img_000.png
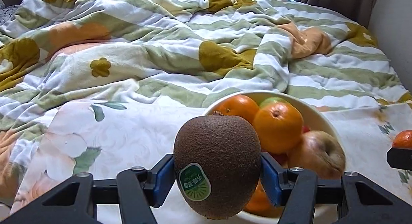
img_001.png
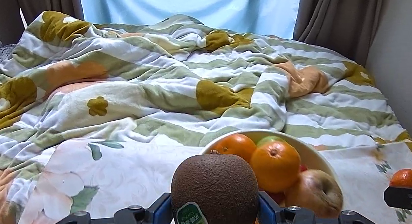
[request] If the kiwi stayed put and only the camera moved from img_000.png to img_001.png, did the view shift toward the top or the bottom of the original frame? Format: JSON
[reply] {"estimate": "the top"}
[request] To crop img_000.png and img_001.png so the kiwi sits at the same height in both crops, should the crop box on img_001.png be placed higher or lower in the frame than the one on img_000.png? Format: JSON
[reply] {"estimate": "lower"}
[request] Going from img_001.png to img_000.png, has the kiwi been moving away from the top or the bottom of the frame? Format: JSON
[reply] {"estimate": "the bottom"}
